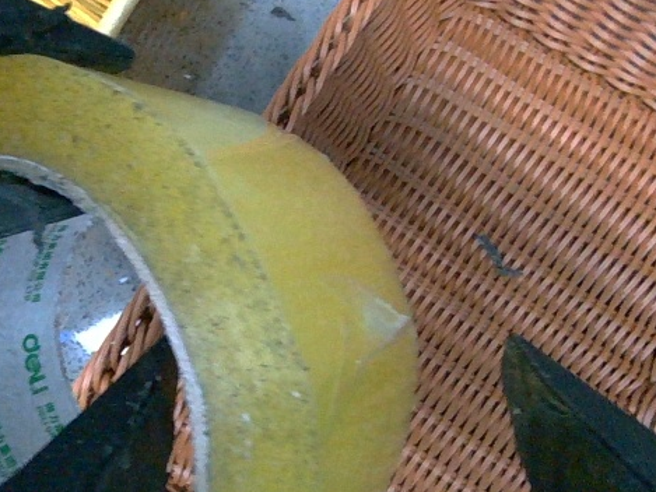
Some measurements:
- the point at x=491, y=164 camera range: 26.8 centimetres
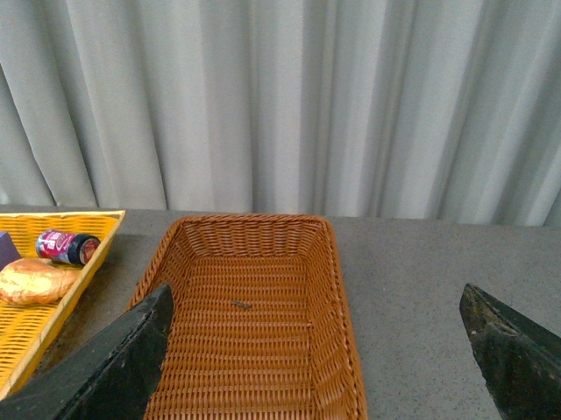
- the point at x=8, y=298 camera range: 43.8 centimetres
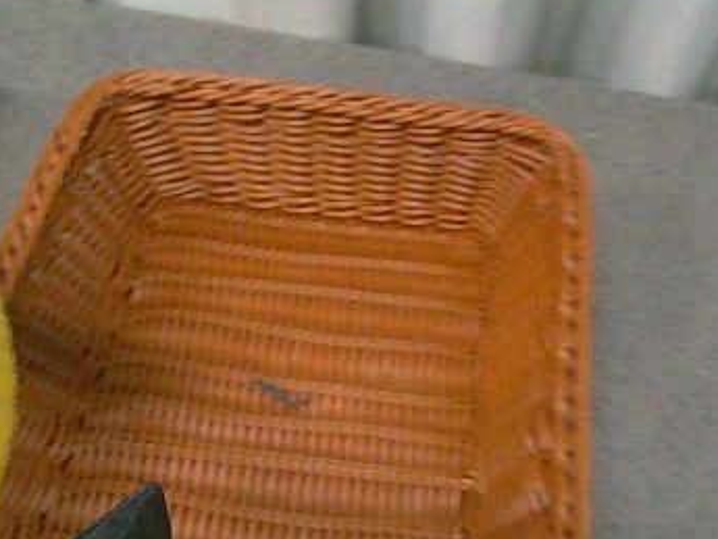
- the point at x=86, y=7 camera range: 55.2 centimetres
